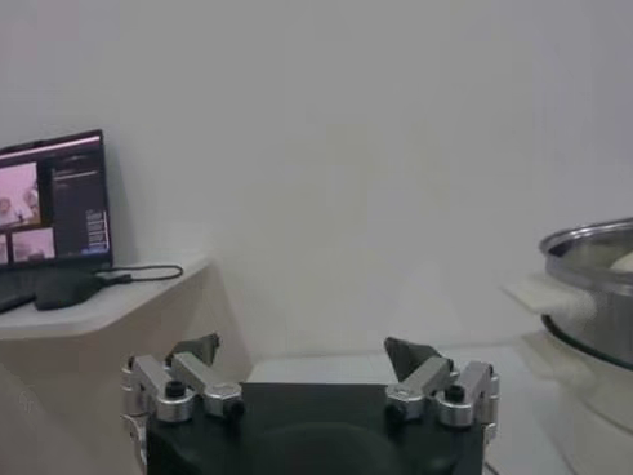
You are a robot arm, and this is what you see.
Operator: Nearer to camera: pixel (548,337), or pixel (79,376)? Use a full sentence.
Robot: Between pixel (548,337) and pixel (79,376), the one closer to the camera is pixel (548,337).
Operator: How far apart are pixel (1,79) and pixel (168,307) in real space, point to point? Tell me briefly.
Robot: The distance of pixel (1,79) from pixel (168,307) is about 587 mm.
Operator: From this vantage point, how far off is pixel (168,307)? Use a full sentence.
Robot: Seen from the camera, pixel (168,307) lies at a depth of 824 mm.
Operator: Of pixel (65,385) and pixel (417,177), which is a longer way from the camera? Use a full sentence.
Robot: Of the pair pixel (65,385) and pixel (417,177), the one farther out is pixel (65,385).
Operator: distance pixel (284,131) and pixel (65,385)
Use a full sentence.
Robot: The vector from pixel (284,131) to pixel (65,385) has a length of 730 mm.
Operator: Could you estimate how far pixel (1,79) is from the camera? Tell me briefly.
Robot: By my estimate, pixel (1,79) is 827 mm from the camera.
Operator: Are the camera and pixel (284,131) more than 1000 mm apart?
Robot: No
